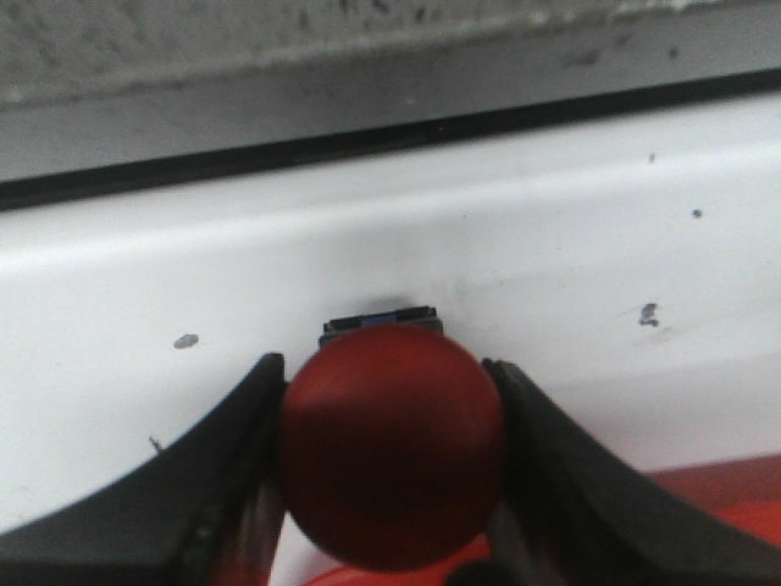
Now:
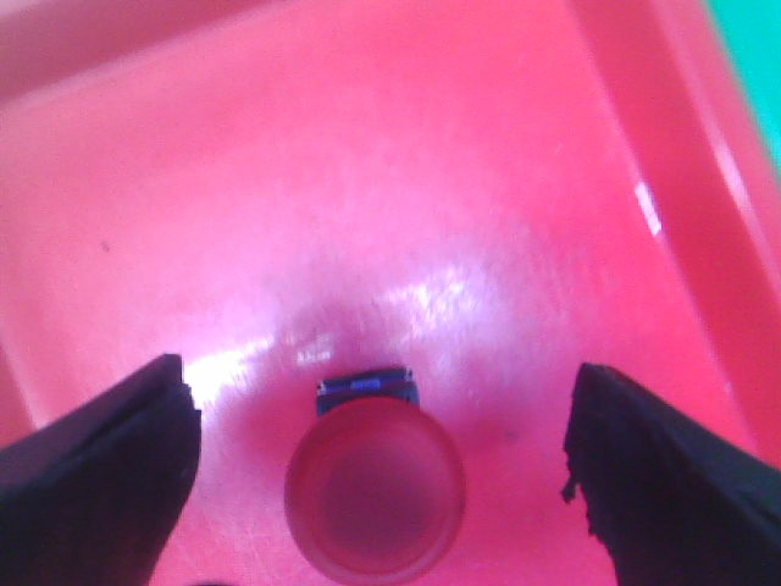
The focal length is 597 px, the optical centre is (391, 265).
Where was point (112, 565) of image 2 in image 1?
on the gripper
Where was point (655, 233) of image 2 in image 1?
out of view
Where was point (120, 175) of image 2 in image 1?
out of view
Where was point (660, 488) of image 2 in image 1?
on the gripper
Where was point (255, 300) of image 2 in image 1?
out of view
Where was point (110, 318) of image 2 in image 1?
out of view
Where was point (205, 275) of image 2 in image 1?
out of view
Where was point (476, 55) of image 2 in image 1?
out of view
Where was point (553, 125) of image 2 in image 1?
out of view
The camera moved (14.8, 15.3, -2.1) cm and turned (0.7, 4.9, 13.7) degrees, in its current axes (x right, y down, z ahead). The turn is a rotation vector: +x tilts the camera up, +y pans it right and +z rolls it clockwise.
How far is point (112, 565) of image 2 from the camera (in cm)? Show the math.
In image 1: it moves with the camera, so can't triangulate
Depth by eye ≈ 8.3 cm
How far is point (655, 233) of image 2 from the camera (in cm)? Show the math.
In image 1: out of view, so can't triangulate
Depth by eye ≈ 20.9 cm
